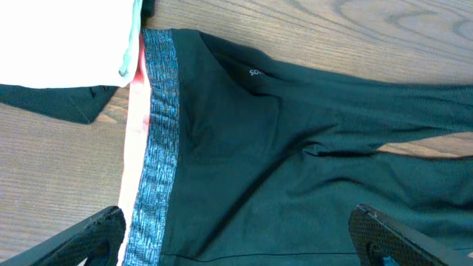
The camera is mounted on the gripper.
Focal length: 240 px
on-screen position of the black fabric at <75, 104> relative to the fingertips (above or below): above
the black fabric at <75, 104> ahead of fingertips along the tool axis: 0.191 metres
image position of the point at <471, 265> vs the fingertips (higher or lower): lower
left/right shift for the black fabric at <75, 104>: left by 0.189 metres
